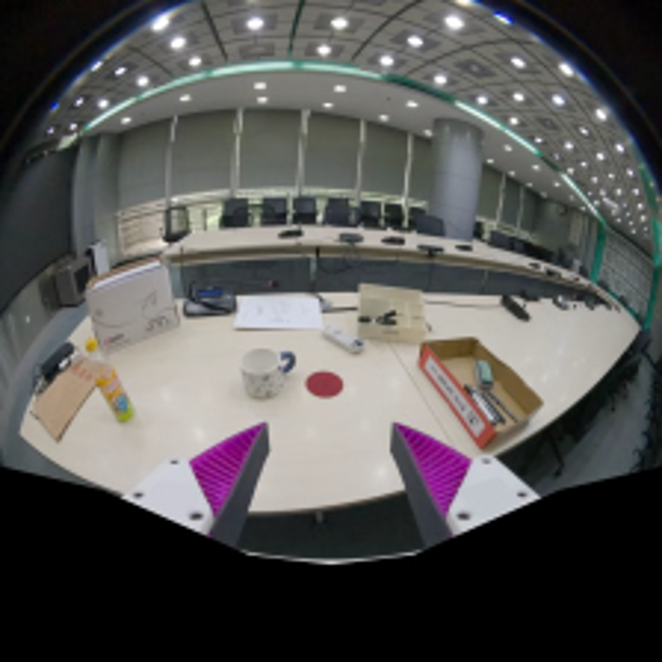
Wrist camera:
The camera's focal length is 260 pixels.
Prompt: So how far away from us is the red disc in this picture (centimeters)? Digits only.
Response: 62.2

Prompt: Give a pixel on the white cup, and its distance along the optical axis in centimeters.
Response: column 270, row 373, 52.4 cm

Prompt: How far away from the viewer does the open cardboard box located at column 480, row 388 sit (centimeters)? Digits only.
Response: 60.2

